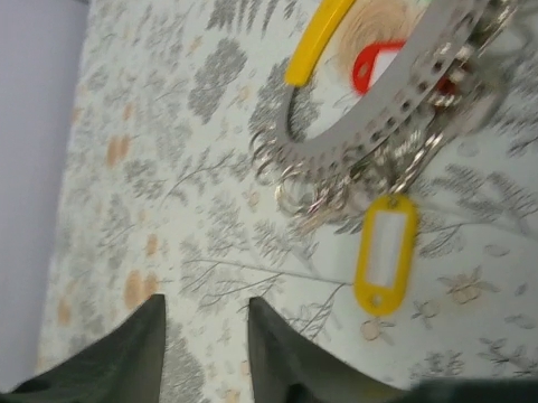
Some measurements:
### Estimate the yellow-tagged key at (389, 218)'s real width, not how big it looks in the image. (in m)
~0.022 m

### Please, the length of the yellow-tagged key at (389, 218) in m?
~0.048 m

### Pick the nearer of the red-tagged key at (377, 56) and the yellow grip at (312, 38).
the red-tagged key

